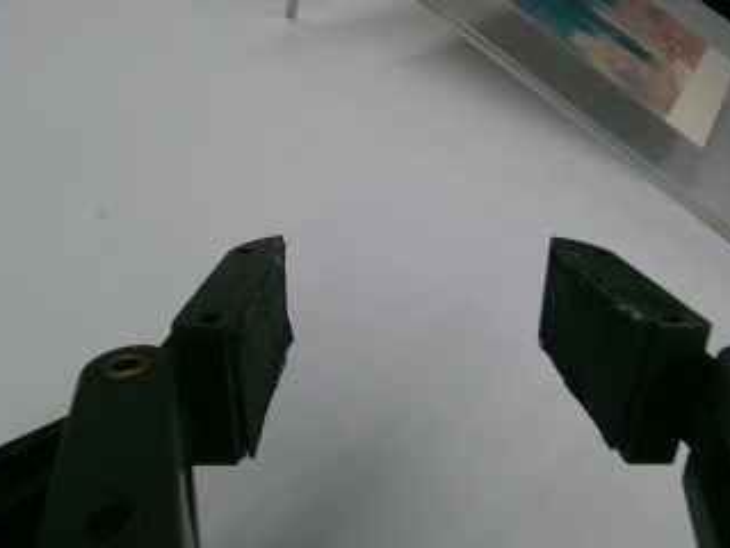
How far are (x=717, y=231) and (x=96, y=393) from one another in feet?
0.89

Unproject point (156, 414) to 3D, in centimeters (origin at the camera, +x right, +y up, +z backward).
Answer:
(-2.6, -1.7, -6.2)

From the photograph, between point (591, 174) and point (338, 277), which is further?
point (591, 174)

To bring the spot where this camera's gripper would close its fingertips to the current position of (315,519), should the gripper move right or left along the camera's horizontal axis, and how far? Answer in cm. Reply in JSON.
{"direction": "left", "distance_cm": 2.6}

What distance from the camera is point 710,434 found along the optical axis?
0.07 metres

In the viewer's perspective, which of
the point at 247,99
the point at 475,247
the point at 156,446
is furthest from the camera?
the point at 247,99

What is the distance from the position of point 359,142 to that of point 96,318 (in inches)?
5.22

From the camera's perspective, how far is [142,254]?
0.17 meters

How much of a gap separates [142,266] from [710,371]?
0.16 meters

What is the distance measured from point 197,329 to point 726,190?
0.29 metres

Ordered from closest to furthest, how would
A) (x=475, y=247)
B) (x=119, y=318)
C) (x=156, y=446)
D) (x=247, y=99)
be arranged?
(x=156, y=446) → (x=119, y=318) → (x=475, y=247) → (x=247, y=99)

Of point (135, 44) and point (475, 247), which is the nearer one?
point (475, 247)

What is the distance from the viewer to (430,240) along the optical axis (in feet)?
0.64

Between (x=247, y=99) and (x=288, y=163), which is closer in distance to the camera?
(x=288, y=163)

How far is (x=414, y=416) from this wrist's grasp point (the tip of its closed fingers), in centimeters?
5.5

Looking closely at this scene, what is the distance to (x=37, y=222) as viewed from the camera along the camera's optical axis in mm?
170

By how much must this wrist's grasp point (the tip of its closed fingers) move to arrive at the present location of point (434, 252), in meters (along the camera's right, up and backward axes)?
(0.013, 0.010, -0.081)

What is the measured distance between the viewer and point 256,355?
8.2 centimetres

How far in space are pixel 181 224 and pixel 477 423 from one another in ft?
0.40

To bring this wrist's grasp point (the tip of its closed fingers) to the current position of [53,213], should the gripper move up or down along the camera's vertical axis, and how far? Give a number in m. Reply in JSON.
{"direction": "up", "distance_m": 0.023}

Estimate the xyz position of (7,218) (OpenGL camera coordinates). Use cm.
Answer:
(-11.9, 1.9, -16.8)

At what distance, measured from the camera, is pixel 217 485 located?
12.7cm

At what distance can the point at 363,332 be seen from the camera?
0.536ft

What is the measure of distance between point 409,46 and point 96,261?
0.733ft

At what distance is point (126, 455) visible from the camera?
56 mm

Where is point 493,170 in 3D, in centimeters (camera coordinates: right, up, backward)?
(6.2, 5.0, -23.5)

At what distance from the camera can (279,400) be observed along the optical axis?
0.14 metres
